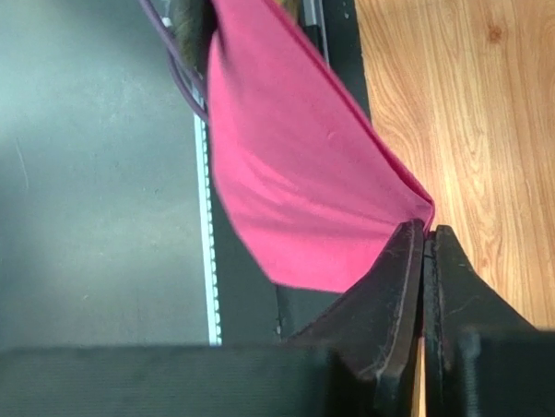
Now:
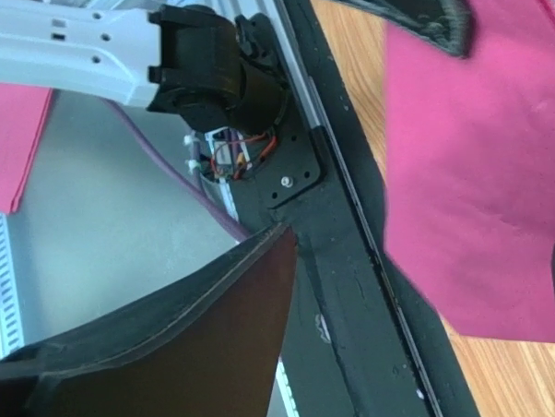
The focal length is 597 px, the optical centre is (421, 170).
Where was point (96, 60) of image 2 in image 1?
out of view
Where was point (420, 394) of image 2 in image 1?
hidden
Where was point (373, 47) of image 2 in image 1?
out of view
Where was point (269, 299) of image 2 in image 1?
on the gripper
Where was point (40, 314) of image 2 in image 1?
out of view
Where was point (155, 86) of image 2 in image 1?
out of view
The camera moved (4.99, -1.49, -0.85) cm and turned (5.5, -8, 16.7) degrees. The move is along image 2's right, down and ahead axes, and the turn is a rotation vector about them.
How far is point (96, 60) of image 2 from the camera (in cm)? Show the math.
Same point in image 1: out of view, so can't triangulate
Depth ≈ 43.1 cm
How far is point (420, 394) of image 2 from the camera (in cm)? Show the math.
Same point in image 1: hidden, so can't triangulate
Depth ≈ 47.3 cm
